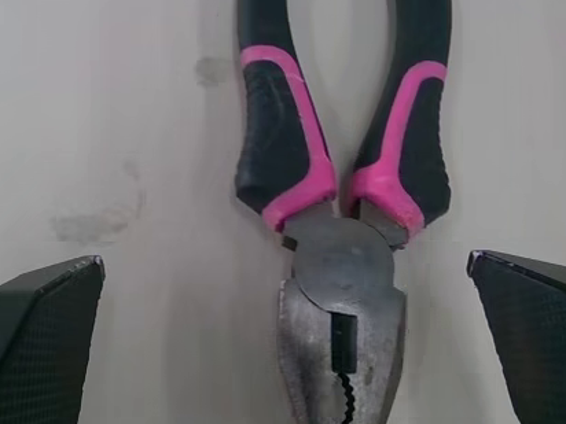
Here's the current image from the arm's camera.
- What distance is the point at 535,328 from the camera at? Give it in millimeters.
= 84
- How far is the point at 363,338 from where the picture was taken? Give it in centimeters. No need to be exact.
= 11
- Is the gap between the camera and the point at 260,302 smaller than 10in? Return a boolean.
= True
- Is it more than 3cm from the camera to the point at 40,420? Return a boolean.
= True
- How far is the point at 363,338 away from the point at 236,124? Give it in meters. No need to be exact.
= 0.06
